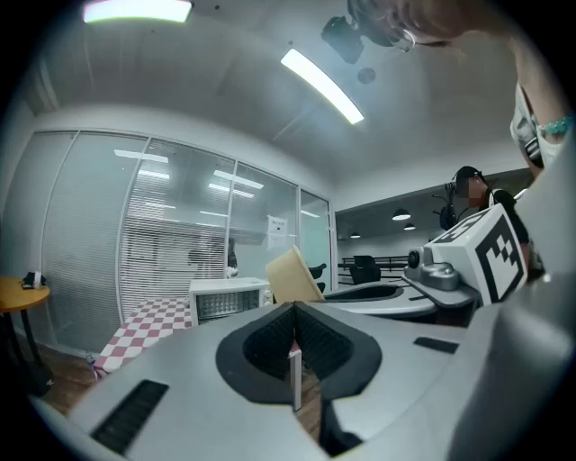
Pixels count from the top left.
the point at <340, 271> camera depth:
4.12 metres
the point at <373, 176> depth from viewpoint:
2.24 metres
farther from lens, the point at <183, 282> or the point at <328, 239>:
the point at <328, 239>
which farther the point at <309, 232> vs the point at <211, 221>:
the point at <309, 232>
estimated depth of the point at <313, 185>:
2.54 metres
